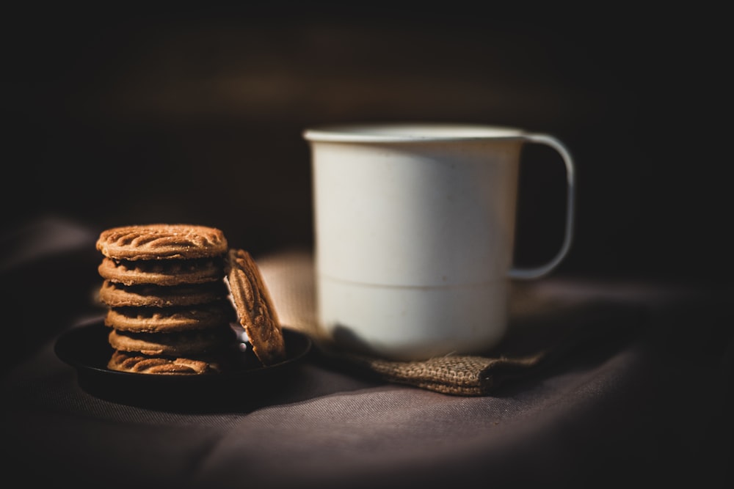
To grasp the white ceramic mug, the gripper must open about 105 mm.
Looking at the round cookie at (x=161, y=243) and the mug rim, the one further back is the mug rim.
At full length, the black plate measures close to 90 mm.
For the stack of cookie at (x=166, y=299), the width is 60 mm.
